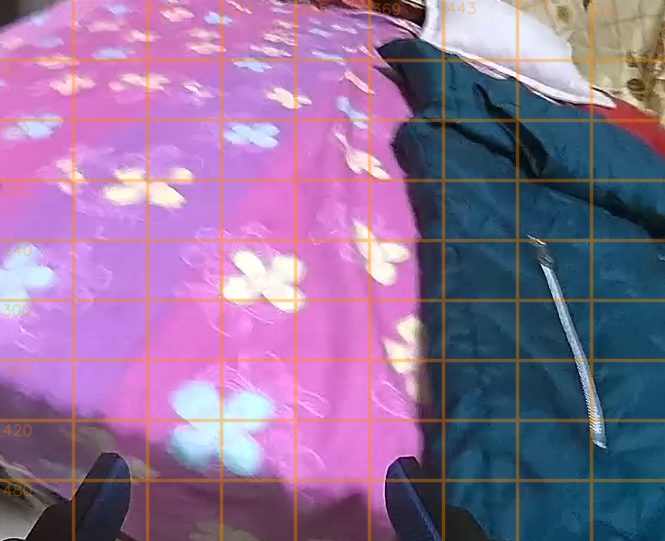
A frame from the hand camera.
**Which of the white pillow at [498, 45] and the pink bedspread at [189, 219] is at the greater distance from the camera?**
It's the white pillow.

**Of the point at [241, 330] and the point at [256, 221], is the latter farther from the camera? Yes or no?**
Yes

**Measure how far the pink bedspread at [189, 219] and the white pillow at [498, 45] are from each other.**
Looks like 32.6 inches.

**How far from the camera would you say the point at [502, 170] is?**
Approximately 12.3 inches.

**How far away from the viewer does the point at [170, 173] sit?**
Maybe 9.0 inches.

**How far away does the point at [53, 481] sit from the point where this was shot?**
I'd say 7.3 inches.

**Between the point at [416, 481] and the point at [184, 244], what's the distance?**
Roughly 5.5 inches in a straight line.

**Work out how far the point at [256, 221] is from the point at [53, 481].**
Looks like 6.8 inches.

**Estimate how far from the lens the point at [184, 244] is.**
Somewhere near 7.5 inches.

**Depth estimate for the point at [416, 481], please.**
Somewhere near 3.8 inches.

